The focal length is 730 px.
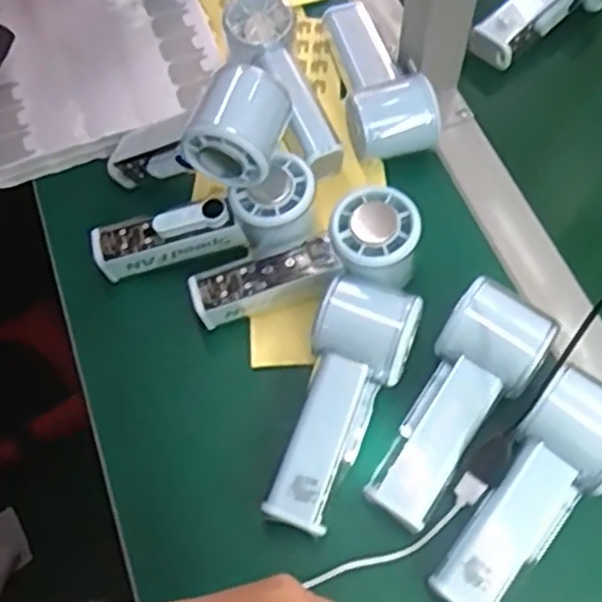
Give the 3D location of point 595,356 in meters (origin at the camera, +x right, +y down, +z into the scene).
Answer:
(0.192, 0.035, 0.472)

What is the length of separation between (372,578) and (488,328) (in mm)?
161

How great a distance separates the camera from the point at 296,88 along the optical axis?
0.565m

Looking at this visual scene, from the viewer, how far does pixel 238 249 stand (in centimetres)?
50.8

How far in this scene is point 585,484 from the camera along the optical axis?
1.345 ft

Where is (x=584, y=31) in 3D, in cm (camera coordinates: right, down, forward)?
(25.6, -24.3, 63.8)

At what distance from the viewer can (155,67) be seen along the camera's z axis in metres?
0.574

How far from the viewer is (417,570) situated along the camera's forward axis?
0.432 m

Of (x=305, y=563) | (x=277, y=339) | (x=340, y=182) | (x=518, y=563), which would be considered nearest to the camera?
(x=518, y=563)

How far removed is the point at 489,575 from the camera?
398 mm

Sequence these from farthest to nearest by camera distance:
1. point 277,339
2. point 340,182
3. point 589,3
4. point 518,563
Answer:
point 589,3 > point 340,182 > point 277,339 > point 518,563

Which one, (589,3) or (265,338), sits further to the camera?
(589,3)

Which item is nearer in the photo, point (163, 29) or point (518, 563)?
point (518, 563)

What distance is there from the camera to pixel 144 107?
0.564 meters

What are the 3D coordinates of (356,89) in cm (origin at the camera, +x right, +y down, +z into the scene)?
(4.1, -15.8, 53.3)

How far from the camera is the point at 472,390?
17.19 inches

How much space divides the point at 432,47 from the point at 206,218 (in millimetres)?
215

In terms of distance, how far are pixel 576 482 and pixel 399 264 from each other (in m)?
0.162

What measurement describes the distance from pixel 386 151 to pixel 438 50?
8.7 centimetres

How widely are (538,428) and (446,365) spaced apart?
64 mm

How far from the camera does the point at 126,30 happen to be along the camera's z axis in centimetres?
59.9

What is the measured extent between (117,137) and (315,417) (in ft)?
0.876

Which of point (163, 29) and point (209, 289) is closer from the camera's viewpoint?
point (209, 289)
